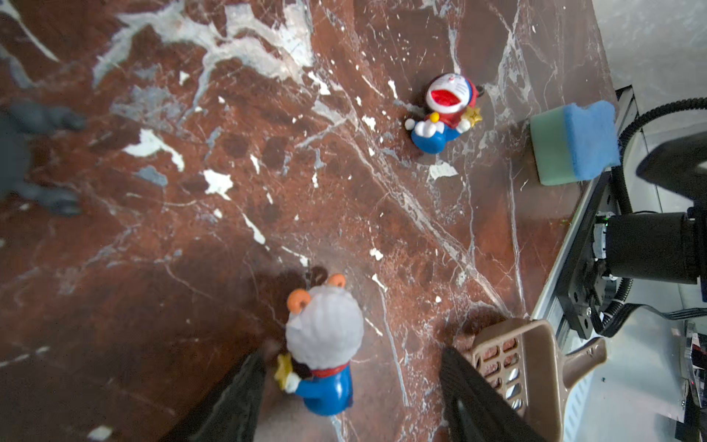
**Would a leftward swipe starting at the blue-green sponge at [573, 141], as seen by the camera, head toward the red-headed toy at [446, 111]?
A) no B) yes**
B

**If this photo is mirrored horizontally, which side of the blue-green sponge at [573, 141] will the red-headed toy at [446, 111] be on, left or right?
A) left B) right**
B

**Which of the blue-green sponge at [573, 141] or the red-headed toy at [446, 111] would a ball rolled straight from the camera at constant speed hit first, if aimed at each in turn?
A) the red-headed toy B) the blue-green sponge**
A

